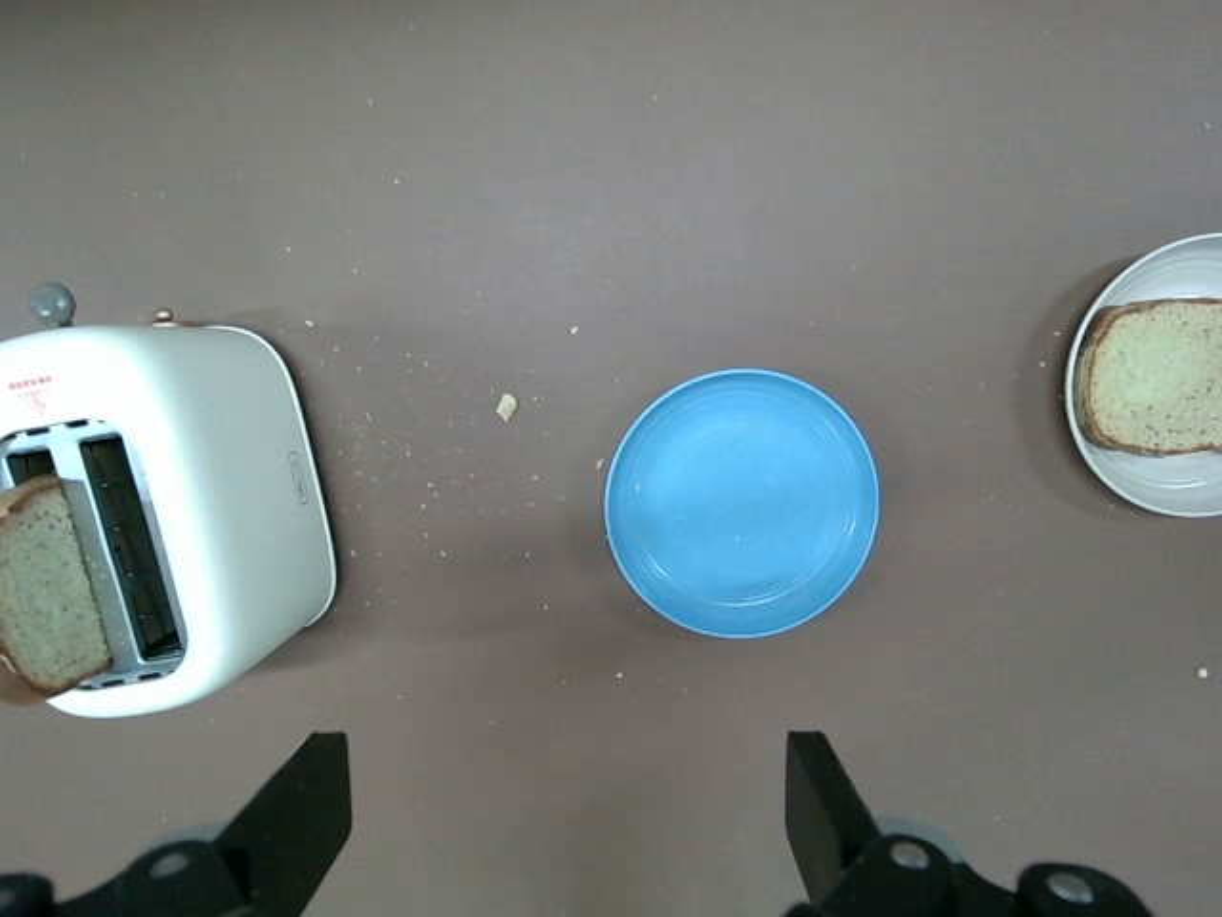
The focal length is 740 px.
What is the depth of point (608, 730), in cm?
58.8
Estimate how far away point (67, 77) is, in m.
0.52
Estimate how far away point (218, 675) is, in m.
0.42
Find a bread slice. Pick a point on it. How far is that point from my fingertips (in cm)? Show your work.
Where the fingertips would meet: pixel (570, 746), depth ≈ 16.4 cm
Bread slice: pixel (1152, 354), depth ≈ 51.0 cm
Forward = object depth - fingertip depth = 51.0 - 16.4 = 34.6 cm
Right of the fingertips ≈ 38.3 cm
Down from the fingertips ≈ -14.0 cm
Straight-line distance = √(forward² + right² + down²) = √(34.6² + 38.3² + (-14.0)²) = 53.5 cm
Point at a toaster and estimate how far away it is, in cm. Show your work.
Pixel: (167, 425)
Edge pixels: (125, 327), (206, 693)
Span in the image = √((206 - 125)² + (693 - 327)²) = 375 px
Physical span ≈ 20.9 cm
Distance from the camera = focal length × physical span / span in the image = 740 × 20.9 / 375 = 41.2 cm
